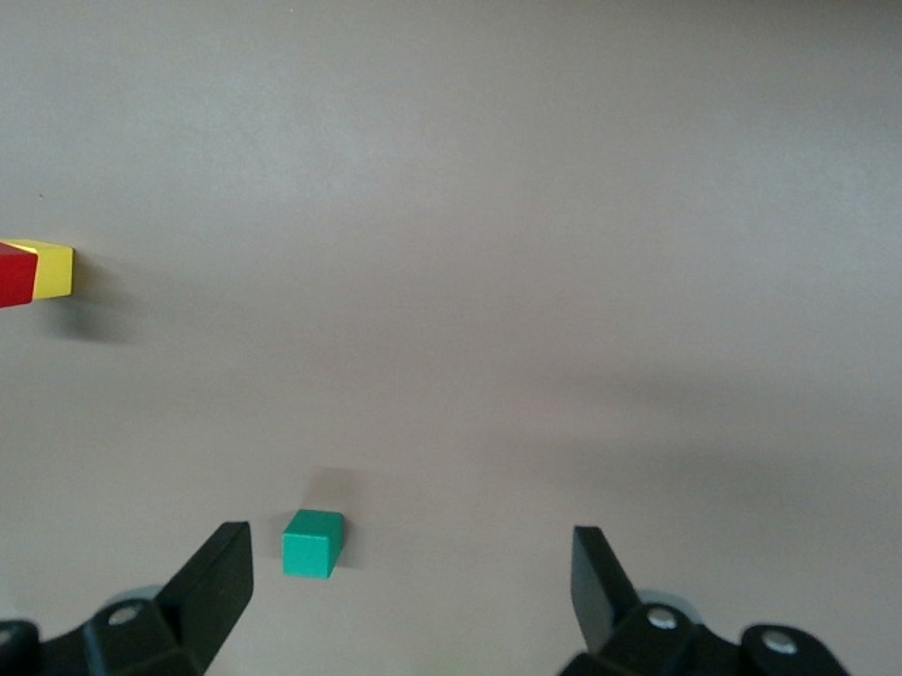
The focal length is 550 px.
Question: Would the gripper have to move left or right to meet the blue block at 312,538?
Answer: Left.

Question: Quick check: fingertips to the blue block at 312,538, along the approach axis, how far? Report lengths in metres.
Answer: 0.374 m.

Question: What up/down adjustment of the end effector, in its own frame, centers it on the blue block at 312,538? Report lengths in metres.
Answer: Down by 0.188 m.

